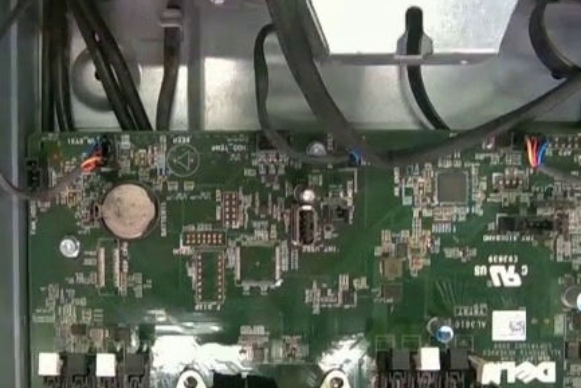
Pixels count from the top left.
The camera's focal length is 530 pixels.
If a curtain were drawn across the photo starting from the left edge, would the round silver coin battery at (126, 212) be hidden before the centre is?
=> Yes
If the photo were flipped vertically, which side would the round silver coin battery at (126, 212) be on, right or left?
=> Left
